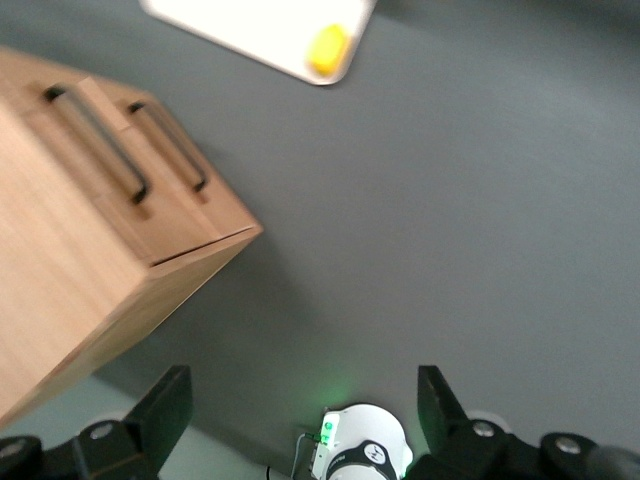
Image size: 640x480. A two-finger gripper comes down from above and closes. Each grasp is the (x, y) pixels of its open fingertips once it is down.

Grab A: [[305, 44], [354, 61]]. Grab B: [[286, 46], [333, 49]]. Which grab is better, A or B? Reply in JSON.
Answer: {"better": "A", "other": "finger_hits_object"}

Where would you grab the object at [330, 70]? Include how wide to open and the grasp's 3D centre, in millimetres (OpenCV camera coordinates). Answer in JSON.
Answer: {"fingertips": [[309, 44], [350, 61]], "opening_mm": 74, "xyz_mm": [9, -308, 629]}

